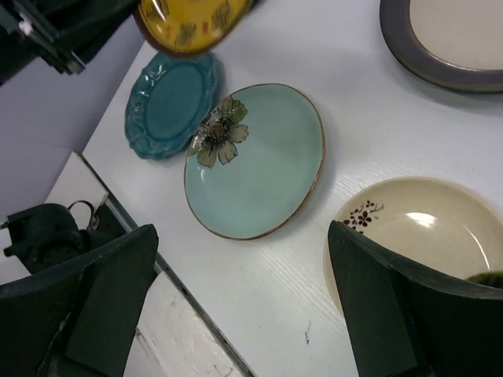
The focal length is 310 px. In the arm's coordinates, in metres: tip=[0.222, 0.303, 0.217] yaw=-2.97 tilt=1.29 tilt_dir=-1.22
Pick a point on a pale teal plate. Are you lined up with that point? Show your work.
Pale teal plate: pixel (255, 156)
Spot straight below the gripper: (353, 269)
Gap right in the image ~ -0.100 m
Gap up in the image ~ 0.143 m
Image right, in the arm's axes = (cos(yaw), sin(yaw)) = (cos(-2.97), sin(-2.97)) = (-0.985, -0.171)
Image up, in the arm's axes = (-sin(yaw), cos(yaw)) = (0.171, -0.985)
Move = gap right * image right + gap up * image up = -0.100 * (-0.985, -0.171) + 0.143 * (0.171, -0.985) = (0.123, -0.124) m
Goal = tip + move = (0.222, 0.303) + (0.123, -0.124) = (0.345, 0.179) m
Length of the move = sqrt(0.123**2 + (-0.124)**2) = 0.175 m
Lined up (within 0.02 m)? 0.175 >= 0.02, so no
